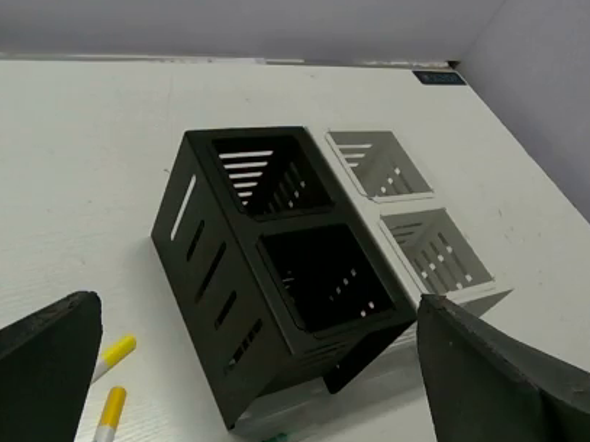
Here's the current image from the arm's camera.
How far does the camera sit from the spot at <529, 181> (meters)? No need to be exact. 0.84 m or so.
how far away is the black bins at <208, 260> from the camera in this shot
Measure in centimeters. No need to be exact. About 41 cm.
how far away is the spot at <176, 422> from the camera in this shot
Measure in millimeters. I'd say 411 mm.
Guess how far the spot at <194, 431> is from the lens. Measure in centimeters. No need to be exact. Around 41 cm.
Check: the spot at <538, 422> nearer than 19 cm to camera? yes
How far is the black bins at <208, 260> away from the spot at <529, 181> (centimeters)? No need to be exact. They're about 59 cm apart.
